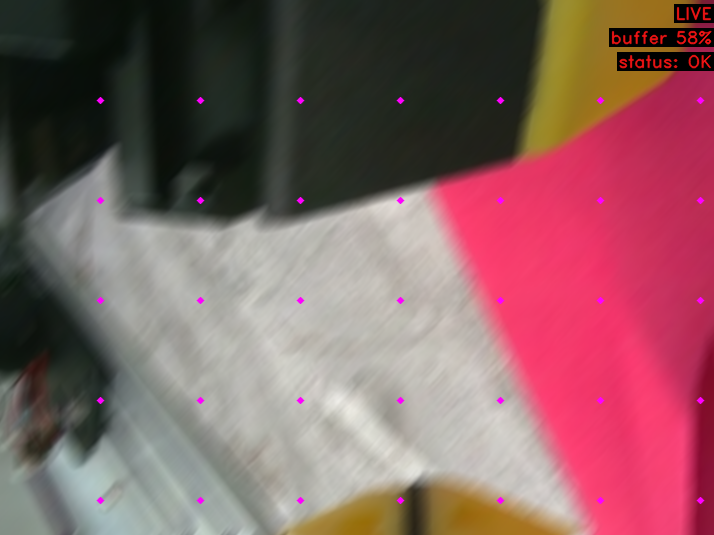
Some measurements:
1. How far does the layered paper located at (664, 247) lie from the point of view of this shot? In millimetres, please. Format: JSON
{"result_mm": 130}
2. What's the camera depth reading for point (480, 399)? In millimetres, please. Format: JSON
{"result_mm": 173}
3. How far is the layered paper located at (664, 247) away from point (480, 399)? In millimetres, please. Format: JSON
{"result_mm": 64}
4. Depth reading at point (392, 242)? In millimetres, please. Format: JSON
{"result_mm": 190}
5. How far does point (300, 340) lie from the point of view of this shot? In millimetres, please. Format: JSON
{"result_mm": 230}
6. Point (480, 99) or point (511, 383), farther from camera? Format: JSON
{"result": "point (511, 383)"}
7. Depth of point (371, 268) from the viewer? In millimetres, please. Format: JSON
{"result_mm": 198}
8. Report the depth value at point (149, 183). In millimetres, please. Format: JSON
{"result_mm": 93}
